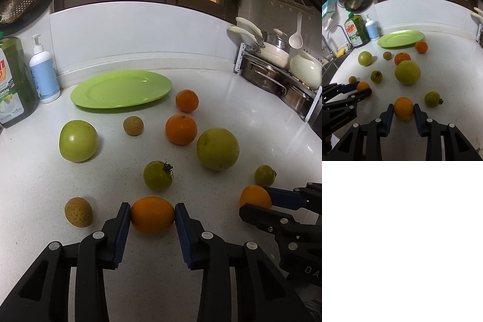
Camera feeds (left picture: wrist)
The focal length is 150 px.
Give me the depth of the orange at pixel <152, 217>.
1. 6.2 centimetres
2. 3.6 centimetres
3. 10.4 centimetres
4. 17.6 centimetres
3. 10.4 centimetres
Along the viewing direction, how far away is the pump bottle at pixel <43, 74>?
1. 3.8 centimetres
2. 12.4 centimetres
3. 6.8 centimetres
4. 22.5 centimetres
4. 22.5 centimetres
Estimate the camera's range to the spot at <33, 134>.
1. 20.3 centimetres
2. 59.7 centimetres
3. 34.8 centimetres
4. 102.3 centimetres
1. 20.3 centimetres
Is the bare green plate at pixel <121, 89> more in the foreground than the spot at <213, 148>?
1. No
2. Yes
1. No
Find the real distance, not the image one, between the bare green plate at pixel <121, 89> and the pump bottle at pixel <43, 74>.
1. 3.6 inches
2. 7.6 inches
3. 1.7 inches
2. 7.6 inches
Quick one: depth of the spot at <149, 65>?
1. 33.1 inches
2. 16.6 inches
2. 16.6 inches
